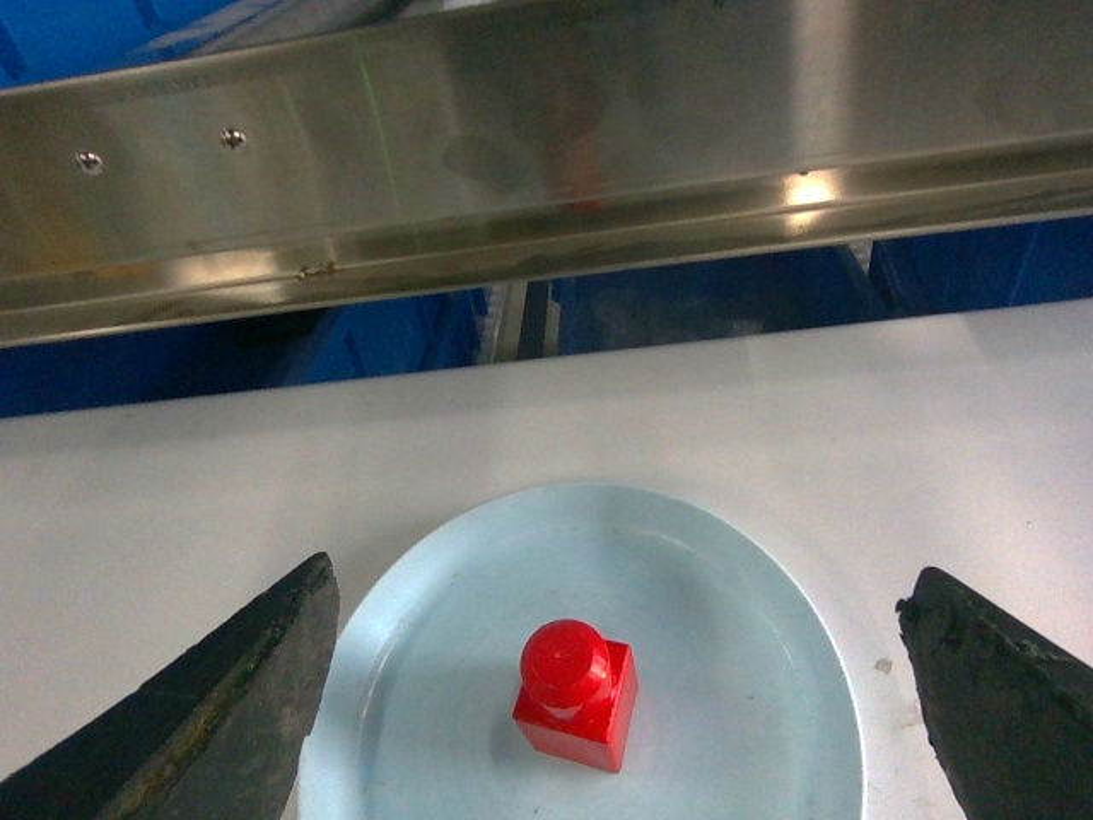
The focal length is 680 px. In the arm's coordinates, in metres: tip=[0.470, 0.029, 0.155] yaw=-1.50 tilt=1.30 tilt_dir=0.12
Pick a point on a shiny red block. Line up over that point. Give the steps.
Shiny red block: pixel (576, 694)
Spot straight below the gripper: below the picture
Offset right in the picture ≈ -0.021 m
Offset up in the picture ≈ 0.024 m
Picture right, in the arm's axes = (cos(yaw), sin(yaw)) = (cos(-1.50), sin(-1.50)) = (0.071, -0.997)
Picture up, in the arm's axes = (-sin(yaw), cos(yaw)) = (0.997, 0.071)
Move = offset right × picture right + offset up × picture up = -0.021 × (0.071, -0.997) + 0.024 × (0.997, 0.071) = (0.022, 0.023) m
Goal = tip + move = (0.470, 0.029) + (0.022, 0.023) = (0.492, 0.052) m
Distance to move = √(0.022² + 0.023²) = 0.032 m
Lined up already (within 0.02 m)? 0.032 ≥ 0.02, so no
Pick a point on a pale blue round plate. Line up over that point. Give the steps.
Pale blue round plate: pixel (752, 598)
Spot straight below the gripper: below the picture
Offset right in the picture ≈ 0.036 m
Offset up in the picture ≈ 0.075 m
Picture right, in the arm's axes = (cos(yaw), sin(yaw)) = (cos(-1.50), sin(-1.50)) = (0.071, -0.997)
Picture up, in the arm's axes = (-sin(yaw), cos(yaw)) = (0.997, 0.071)
Move = offset right × picture right + offset up × picture up = 0.036 × (0.071, -0.997) + 0.075 × (0.997, 0.071) = (0.077, -0.031) m
Goal = tip + move = (0.470, 0.029) + (0.077, -0.031) = (0.547, -0.002) m
Distance to move = √(0.077² + (-0.031)²) = 0.083 m
Lined up already (within 0.02 m)? 0.083 ≥ 0.02, so no
